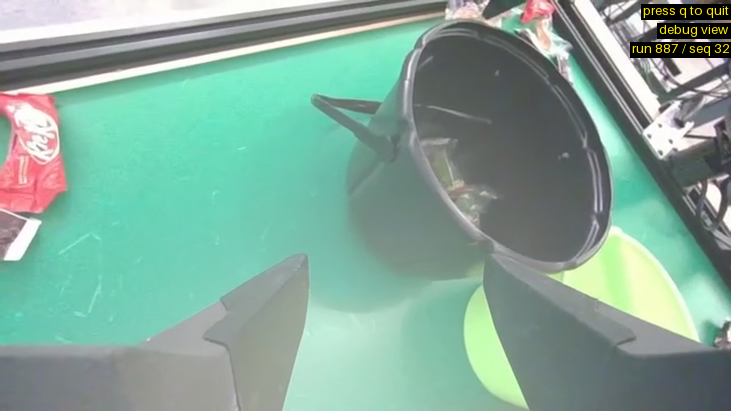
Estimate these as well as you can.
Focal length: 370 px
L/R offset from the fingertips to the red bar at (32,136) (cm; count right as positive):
-21
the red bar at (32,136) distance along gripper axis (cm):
13
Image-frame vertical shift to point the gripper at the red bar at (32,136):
up
